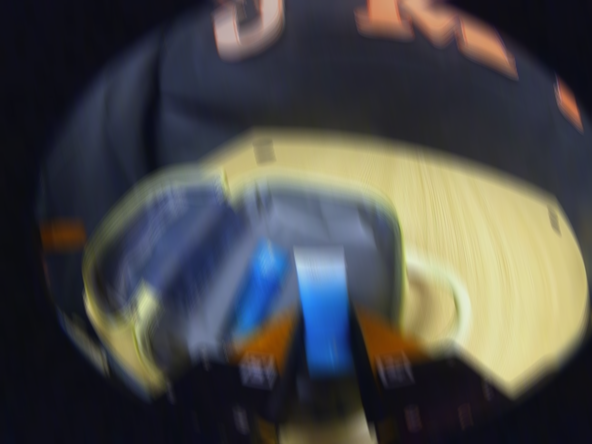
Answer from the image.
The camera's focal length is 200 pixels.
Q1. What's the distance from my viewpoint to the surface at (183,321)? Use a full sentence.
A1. In camera coordinates, the surface at (183,321) has a depth of 6.8 inches.

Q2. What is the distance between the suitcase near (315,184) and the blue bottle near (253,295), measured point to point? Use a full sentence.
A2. From the suitcase near (315,184) to the blue bottle near (253,295) it is 6.3 inches.

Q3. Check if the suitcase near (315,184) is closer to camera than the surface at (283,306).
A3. no

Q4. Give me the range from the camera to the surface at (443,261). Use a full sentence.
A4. The photo places the surface at (443,261) at a depth of 8.2 inches.

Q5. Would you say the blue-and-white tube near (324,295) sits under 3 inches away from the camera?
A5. no

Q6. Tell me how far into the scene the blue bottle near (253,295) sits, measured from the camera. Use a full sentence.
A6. Seen from the camera, the blue bottle near (253,295) lies at a depth of 7.2 inches.

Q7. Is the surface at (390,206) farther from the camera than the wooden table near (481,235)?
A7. no

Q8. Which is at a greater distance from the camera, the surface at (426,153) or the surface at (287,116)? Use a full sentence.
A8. Comparing the surface at (426,153) with the surface at (287,116), the object at greater depth is the surface at (287,116).

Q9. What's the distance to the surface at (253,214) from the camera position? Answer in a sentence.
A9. The distance from the camera to the surface at (253,214) comes out to 10.8 inches.

